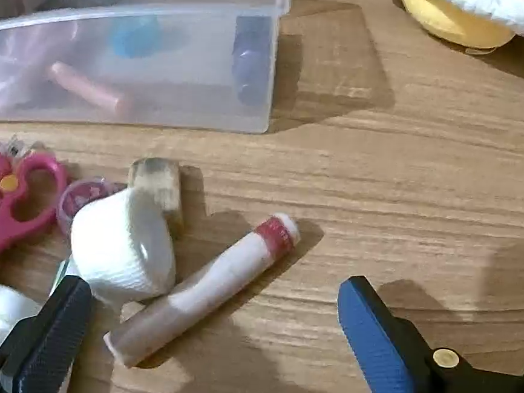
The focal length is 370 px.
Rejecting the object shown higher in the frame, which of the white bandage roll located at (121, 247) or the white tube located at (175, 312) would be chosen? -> The white tube
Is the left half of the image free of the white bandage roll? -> No
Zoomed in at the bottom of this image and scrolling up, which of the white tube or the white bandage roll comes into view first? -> The white tube
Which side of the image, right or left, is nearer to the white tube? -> Left
